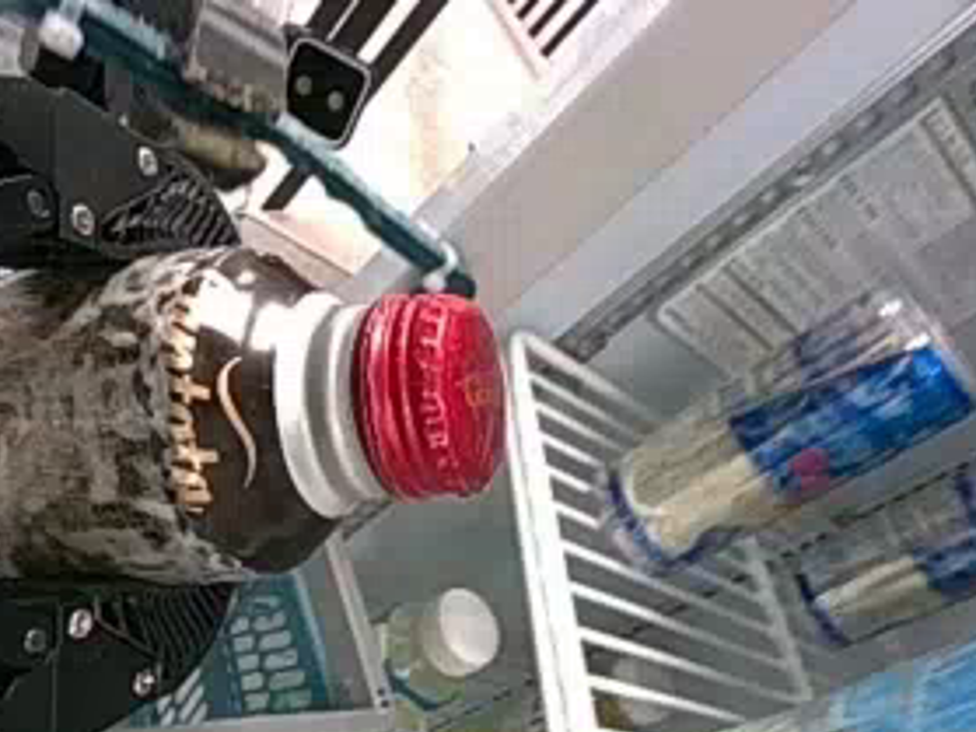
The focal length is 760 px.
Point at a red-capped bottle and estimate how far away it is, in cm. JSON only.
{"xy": [141, 425], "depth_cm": 11.6}
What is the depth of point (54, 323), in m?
0.128
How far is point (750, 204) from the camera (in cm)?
31.4
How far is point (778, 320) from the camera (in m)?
0.367
